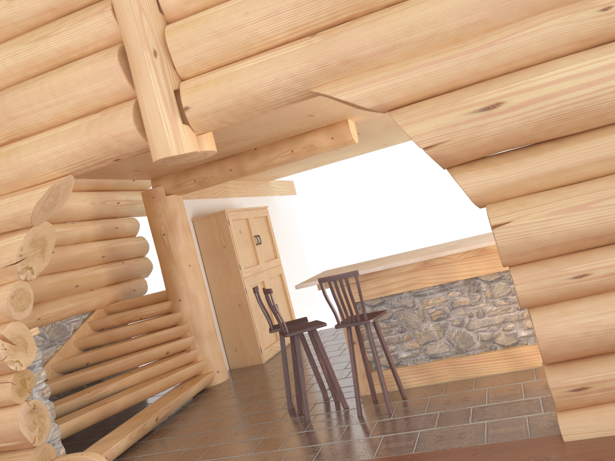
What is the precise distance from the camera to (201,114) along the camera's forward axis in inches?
188

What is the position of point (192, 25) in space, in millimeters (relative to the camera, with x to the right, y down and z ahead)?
(-888, -1588, 4716)

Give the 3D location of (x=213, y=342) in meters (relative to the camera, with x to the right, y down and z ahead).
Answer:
(-1.34, 1.61, 8.75)

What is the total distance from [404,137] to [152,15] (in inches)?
285

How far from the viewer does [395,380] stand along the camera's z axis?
6.16 m

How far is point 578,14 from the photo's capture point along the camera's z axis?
156 inches

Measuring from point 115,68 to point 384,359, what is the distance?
12.3 feet

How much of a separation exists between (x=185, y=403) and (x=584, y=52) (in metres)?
6.20

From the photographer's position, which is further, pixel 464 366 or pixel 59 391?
pixel 59 391

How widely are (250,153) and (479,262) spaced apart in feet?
12.0

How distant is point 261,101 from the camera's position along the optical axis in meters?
4.68

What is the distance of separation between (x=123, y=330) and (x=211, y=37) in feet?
16.4

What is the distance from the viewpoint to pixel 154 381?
7.67 m

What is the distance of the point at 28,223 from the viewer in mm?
5426

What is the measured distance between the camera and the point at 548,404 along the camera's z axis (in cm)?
476

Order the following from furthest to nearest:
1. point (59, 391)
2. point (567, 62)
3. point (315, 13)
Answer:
point (59, 391) > point (315, 13) > point (567, 62)

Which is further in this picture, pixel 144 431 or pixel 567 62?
pixel 144 431

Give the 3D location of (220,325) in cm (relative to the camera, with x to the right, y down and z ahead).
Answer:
(-134, 147, 945)

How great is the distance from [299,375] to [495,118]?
10.2 feet

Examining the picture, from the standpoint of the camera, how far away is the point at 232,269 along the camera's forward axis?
30.6 feet

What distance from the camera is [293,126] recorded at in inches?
289

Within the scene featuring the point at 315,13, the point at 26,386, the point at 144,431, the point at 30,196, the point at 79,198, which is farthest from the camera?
the point at 79,198

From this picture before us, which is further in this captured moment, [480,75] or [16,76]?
[16,76]
